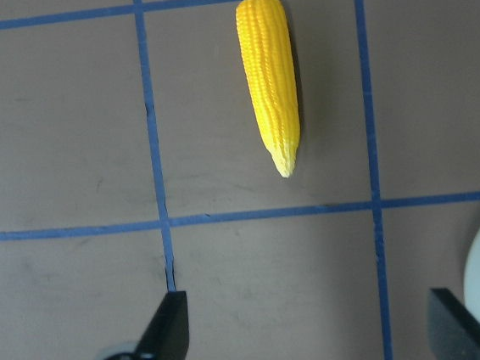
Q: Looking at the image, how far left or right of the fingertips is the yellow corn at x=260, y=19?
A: 1.0 in to the left, approximately.
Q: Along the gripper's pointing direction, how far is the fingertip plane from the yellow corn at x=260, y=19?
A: Estimated 9.4 in.
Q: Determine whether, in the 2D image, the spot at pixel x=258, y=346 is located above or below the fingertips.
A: In the 2D image, the spot at pixel x=258, y=346 is below the fingertips.
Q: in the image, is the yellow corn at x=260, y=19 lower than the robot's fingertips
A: No.
